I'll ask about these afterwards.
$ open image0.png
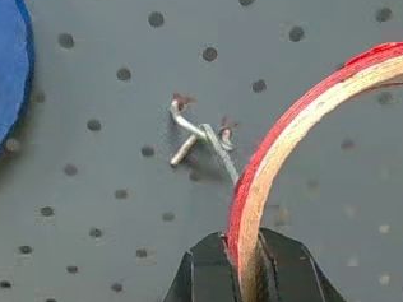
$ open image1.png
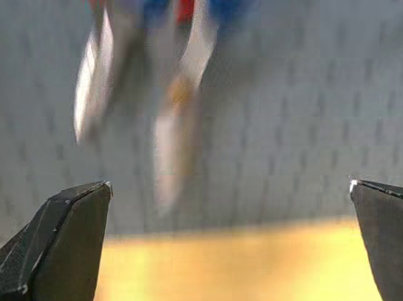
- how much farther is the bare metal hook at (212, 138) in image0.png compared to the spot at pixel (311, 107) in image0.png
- About 12.2 cm
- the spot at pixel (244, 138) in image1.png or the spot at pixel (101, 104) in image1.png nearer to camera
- The spot at pixel (101, 104) in image1.png
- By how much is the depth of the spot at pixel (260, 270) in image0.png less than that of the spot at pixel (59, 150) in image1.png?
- 15.3 cm
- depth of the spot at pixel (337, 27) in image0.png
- About 20.1 cm
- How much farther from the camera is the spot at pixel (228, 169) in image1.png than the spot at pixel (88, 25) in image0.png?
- 8.0 cm
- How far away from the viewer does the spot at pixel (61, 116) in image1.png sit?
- About 22.0 cm
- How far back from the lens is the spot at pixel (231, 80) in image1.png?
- About 21.6 cm
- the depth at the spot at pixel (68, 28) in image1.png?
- About 18.4 cm
